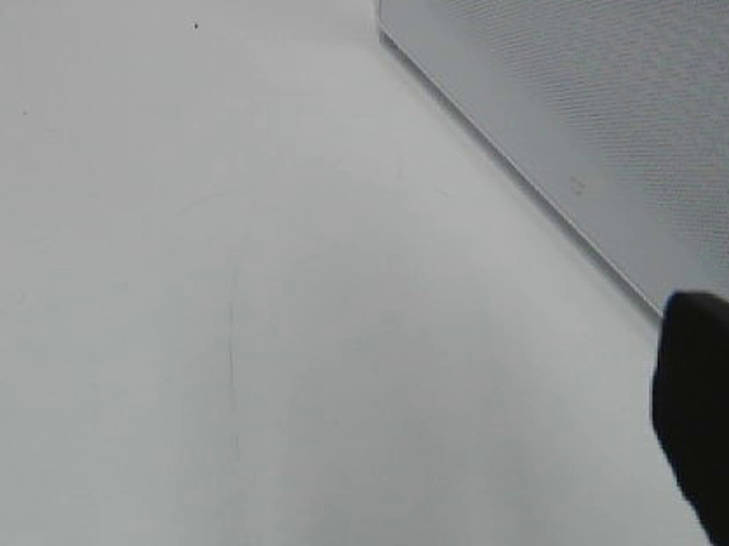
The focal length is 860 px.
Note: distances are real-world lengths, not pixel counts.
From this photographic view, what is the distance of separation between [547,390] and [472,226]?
0.10 m

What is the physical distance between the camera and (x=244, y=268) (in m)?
0.43

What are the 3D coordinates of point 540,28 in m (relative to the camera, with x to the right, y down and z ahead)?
(0.082, -0.114, 0.398)

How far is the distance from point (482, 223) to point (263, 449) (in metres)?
0.17

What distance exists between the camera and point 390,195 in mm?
464

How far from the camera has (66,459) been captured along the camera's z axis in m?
0.37

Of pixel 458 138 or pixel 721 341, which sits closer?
pixel 721 341

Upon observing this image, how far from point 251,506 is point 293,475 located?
21 millimetres

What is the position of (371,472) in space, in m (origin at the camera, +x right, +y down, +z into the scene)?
(0.003, 0.084, 0.374)

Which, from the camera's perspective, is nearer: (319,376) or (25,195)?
(319,376)

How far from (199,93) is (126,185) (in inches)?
3.19

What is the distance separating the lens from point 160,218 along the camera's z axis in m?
0.45

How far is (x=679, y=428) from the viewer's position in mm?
122

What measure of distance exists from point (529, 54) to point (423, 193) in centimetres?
9.5

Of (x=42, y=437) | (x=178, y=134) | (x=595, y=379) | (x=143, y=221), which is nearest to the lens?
(x=42, y=437)

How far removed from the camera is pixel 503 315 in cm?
42.3

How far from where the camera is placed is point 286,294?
1.389ft

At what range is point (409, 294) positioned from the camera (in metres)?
0.43

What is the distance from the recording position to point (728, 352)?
0.11 meters

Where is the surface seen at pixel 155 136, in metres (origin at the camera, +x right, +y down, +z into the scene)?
(-0.119, -0.078, 0.481)

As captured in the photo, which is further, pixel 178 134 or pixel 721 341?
pixel 178 134

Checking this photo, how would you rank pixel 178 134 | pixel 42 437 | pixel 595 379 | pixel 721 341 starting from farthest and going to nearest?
pixel 178 134 > pixel 595 379 > pixel 42 437 > pixel 721 341

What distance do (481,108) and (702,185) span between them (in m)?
0.15
